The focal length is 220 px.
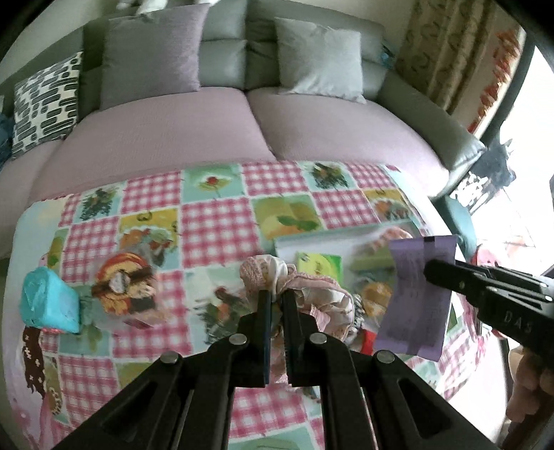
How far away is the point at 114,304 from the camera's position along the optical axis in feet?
0.627

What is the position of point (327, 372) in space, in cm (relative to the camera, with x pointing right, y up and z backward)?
(1.7, -4.7, -5.8)

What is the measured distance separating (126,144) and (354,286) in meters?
0.617

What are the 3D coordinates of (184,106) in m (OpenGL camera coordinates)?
(-0.292, 0.386, -0.585)

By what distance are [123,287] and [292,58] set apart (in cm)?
89.7

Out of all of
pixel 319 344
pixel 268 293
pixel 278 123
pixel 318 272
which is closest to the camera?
pixel 319 344

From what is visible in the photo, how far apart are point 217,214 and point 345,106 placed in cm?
70.7

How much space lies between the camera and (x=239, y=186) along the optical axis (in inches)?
15.91

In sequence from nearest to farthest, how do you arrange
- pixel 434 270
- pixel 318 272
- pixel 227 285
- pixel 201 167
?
pixel 434 270 < pixel 318 272 < pixel 227 285 < pixel 201 167

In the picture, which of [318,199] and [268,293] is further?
[318,199]

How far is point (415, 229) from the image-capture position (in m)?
0.379

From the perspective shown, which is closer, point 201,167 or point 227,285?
point 227,285

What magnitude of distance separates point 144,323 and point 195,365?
216 mm

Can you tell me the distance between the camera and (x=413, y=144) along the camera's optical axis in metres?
0.697

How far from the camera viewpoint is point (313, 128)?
60.1cm

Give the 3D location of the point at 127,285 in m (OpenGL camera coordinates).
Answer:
(-0.176, -0.068, -0.207)

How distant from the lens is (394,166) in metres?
0.583

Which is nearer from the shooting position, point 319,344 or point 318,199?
point 319,344

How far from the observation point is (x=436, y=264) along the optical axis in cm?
13.5

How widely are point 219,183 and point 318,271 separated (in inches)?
9.75

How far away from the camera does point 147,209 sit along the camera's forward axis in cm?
34.2

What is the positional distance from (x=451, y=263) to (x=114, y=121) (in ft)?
2.815

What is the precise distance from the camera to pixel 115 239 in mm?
297
